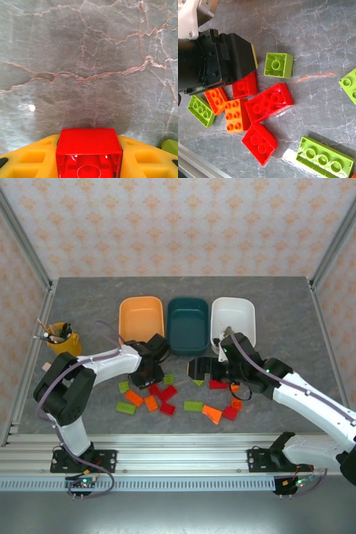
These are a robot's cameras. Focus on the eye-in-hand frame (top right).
The real width of the red lego at pixel x=260, y=144 is roughly 1.8 inches.
